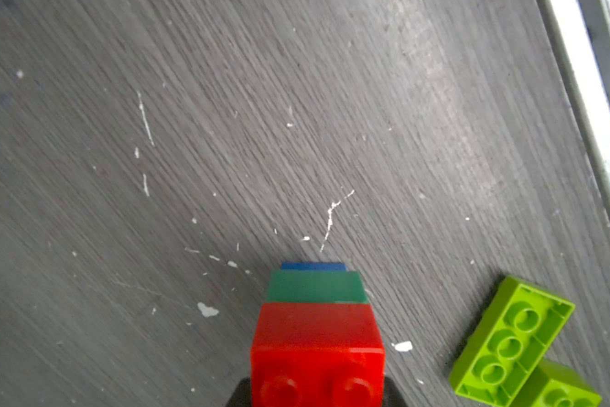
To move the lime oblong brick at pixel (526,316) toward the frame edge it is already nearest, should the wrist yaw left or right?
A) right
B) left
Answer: B) left
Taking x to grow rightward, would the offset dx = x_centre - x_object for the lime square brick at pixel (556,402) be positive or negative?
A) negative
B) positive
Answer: A) negative
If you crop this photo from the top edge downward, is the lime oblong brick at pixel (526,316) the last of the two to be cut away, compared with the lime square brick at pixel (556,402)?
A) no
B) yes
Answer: A) no
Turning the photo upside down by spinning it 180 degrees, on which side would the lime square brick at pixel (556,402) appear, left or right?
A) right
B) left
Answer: B) left
